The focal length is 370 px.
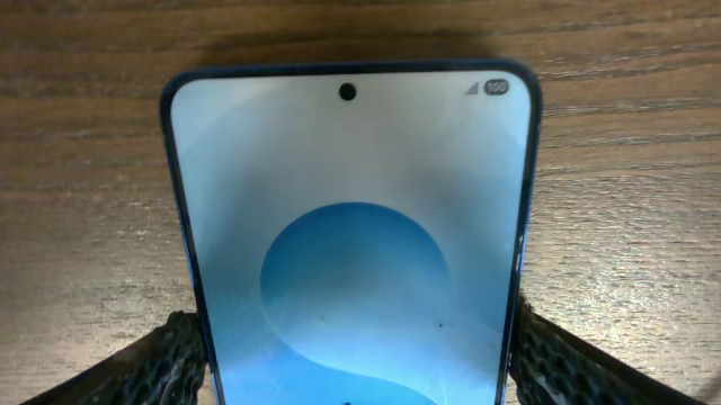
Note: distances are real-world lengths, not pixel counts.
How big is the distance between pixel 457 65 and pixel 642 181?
0.192 ft

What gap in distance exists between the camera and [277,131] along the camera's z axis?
67 mm

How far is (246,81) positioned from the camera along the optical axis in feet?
0.212

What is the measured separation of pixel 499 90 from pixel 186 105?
56 mm

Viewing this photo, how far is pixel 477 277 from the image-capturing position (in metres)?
0.077

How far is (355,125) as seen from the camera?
66 mm

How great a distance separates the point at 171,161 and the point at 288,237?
2.7 centimetres

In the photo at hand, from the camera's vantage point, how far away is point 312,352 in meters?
0.083

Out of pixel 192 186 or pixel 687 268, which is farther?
pixel 687 268

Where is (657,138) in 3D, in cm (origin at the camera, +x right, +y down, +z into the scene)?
(6.8, -1.5, 8.3)

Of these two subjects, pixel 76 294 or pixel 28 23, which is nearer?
pixel 28 23

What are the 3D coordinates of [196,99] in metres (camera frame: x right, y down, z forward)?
(-0.030, -0.019, 0.066)

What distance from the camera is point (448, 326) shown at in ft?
0.266

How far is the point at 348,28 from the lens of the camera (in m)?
0.076

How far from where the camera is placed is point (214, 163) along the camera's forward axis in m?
0.069

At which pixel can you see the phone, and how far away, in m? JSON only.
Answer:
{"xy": [350, 225], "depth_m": 0.072}

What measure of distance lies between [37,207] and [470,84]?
0.103 metres
